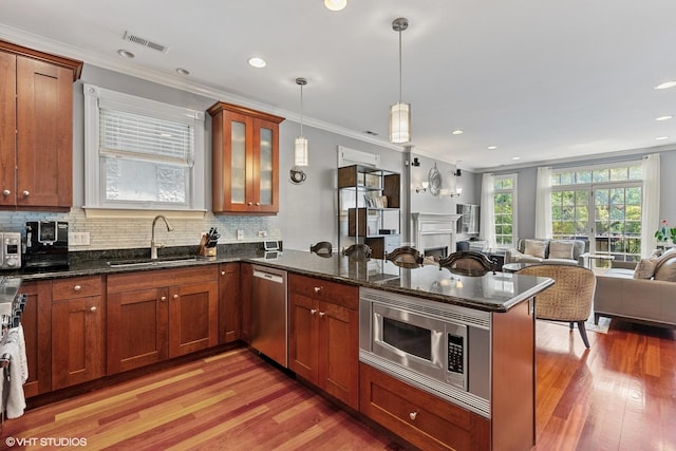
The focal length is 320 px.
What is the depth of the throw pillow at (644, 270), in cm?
358.8
